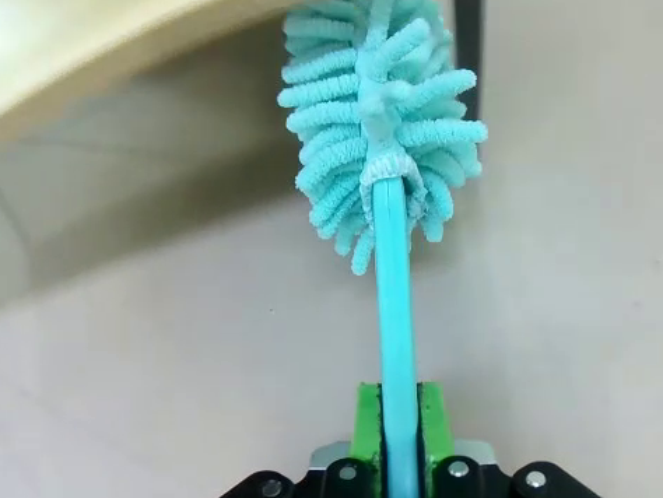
How far is it from the turquoise duster at [379, 112] over to the point at [351, 206] (centimeters)? Reply in plain English.
The estimated distance from the point at [351, 206] to the turquoise duster at [379, 112] is 3.3 centimeters.
Can you tell me which is farther away, the turquoise duster at [379, 112] or the point at [202, 49]? Reply in plain English.
Between the turquoise duster at [379, 112] and the point at [202, 49], the one lying at greater depth is the point at [202, 49].
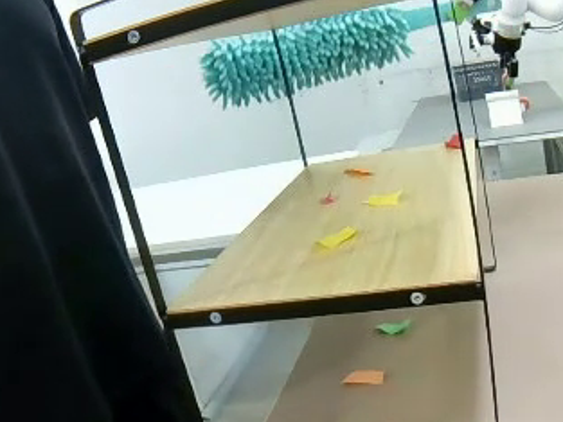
How far is it from the point at [357, 343] over to the point at [349, 419] (centimeters)? Reply in plain English.
The estimated distance from the point at [349, 419] to the point at [357, 343] is 13.4 centimeters.
Can you tell me which is farther away, the point at [49, 176] or the point at [286, 259]? Reply in plain English.
Between the point at [49, 176] and the point at [286, 259], the one lying at greater depth is the point at [49, 176].
